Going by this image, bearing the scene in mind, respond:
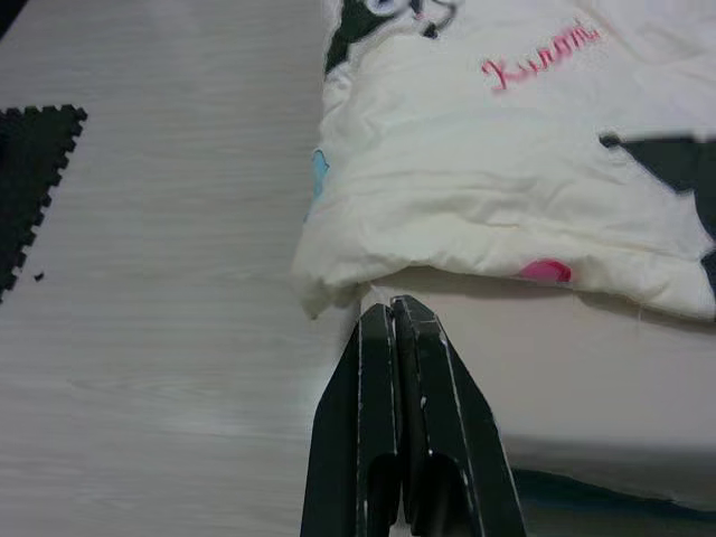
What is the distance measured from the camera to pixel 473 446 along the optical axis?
0.216 ft

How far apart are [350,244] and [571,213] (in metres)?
0.193

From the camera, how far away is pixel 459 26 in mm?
489

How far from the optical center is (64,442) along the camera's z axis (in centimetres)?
82.2

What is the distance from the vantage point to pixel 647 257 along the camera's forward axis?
1.202 feet

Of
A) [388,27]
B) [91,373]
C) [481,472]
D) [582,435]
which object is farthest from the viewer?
[91,373]

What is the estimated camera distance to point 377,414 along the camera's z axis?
70mm

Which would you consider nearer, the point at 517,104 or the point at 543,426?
the point at 543,426

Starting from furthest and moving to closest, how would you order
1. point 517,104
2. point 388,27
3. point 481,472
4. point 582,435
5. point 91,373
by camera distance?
point 91,373 > point 388,27 > point 517,104 > point 582,435 > point 481,472

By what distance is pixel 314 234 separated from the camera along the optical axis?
0.482 meters

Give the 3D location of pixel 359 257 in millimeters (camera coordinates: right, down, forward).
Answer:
(-7, -7, 417)

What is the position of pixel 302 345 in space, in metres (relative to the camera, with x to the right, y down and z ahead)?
(-0.120, 0.149, 0.852)

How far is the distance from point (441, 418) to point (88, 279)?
104.9 centimetres

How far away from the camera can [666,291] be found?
35.9cm

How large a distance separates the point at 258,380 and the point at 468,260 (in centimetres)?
57.7

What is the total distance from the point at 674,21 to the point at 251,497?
877mm

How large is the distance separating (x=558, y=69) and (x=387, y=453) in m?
0.478

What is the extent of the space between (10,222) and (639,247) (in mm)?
1197

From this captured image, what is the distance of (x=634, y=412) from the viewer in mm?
361

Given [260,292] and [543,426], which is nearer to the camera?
[543,426]

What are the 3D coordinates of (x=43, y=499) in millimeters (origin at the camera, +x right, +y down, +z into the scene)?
(-572, 413, 793)

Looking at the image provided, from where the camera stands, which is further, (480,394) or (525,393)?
(525,393)

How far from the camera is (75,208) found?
102.1 centimetres
